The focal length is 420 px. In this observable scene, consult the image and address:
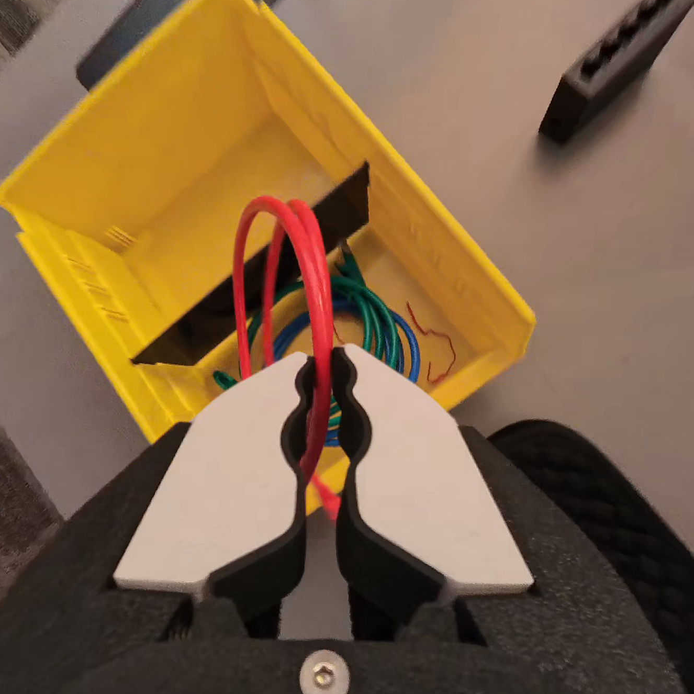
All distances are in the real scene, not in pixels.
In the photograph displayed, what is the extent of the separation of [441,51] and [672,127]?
176 millimetres

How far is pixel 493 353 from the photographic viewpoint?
0.859ft

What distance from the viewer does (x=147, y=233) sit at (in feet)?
1.227

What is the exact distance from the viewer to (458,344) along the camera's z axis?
0.318 meters

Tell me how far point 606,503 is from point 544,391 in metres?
0.082

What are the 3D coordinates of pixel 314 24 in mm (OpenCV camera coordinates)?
(-28, -267, 380)

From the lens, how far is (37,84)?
1.387ft

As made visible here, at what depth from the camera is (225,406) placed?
9.8 cm

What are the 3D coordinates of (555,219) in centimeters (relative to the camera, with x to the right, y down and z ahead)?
(15.2, -9.1, 32.5)

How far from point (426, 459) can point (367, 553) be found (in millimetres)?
25

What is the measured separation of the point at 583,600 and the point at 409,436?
0.136 feet

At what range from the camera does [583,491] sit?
28.0cm

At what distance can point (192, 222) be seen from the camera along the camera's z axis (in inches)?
14.52

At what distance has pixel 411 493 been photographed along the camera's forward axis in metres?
0.077

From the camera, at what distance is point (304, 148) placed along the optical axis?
14.20 inches

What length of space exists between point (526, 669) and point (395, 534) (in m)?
0.025

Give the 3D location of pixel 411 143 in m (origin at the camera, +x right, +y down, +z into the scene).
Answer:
(0.050, -0.158, 0.352)
